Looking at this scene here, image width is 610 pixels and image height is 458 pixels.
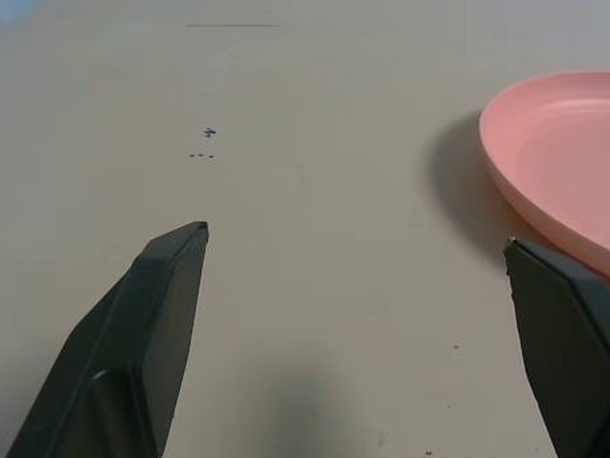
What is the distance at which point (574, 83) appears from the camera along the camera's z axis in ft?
0.982

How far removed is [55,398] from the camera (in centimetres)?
7.3

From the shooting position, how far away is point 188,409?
183 mm

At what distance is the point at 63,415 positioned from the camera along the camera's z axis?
0.233ft

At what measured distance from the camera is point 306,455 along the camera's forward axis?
6.62 inches
